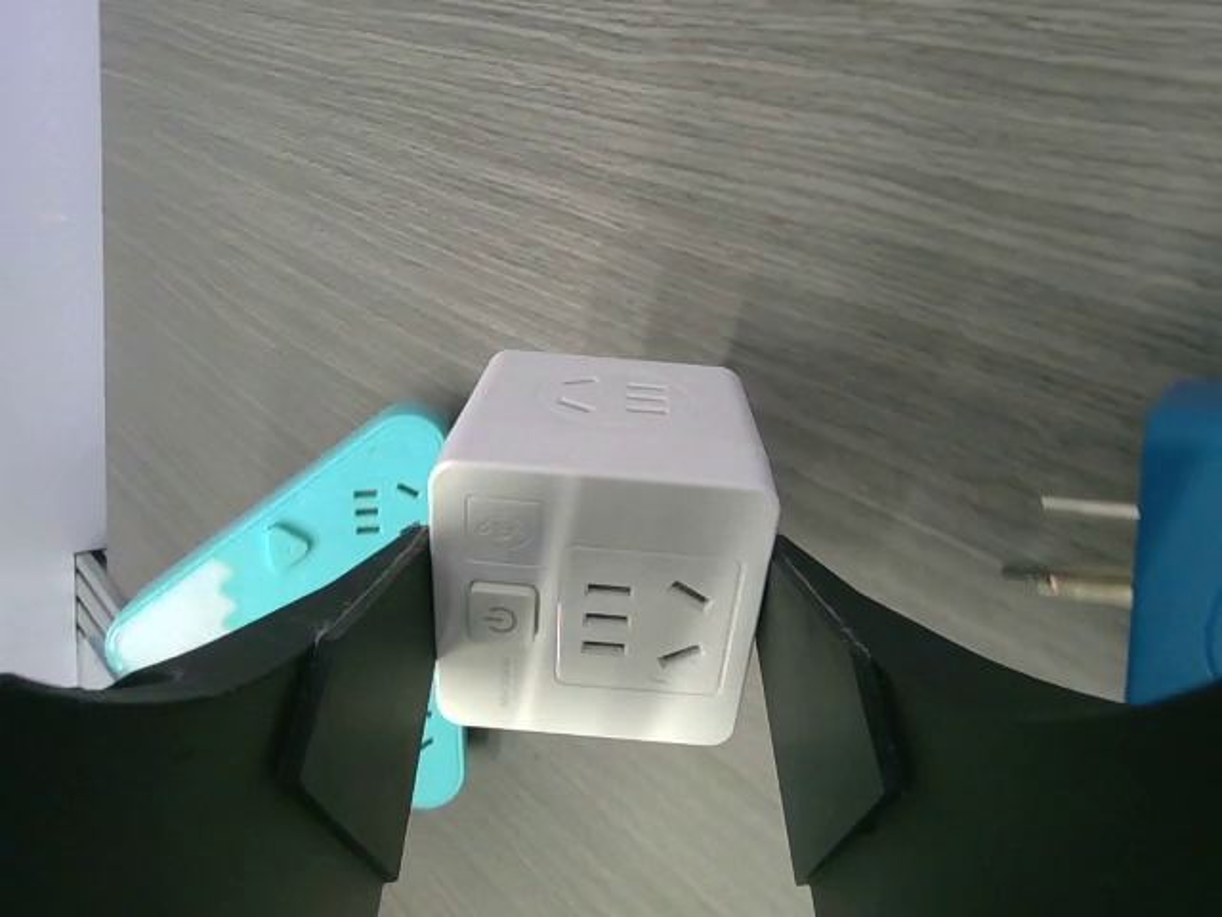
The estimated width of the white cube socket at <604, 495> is 5.7 centimetres.
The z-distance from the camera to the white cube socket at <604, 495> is 12.3 centimetres.
